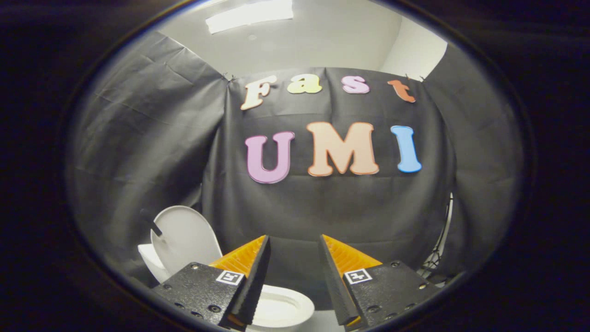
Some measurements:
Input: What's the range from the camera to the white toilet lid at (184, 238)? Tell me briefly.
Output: Roughly 38.4 centimeters from the viewpoint.
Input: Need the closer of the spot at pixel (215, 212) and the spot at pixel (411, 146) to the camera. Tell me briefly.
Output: Looks like the spot at pixel (411, 146).
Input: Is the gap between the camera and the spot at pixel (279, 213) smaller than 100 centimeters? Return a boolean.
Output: true
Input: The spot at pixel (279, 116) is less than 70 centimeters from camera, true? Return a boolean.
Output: false
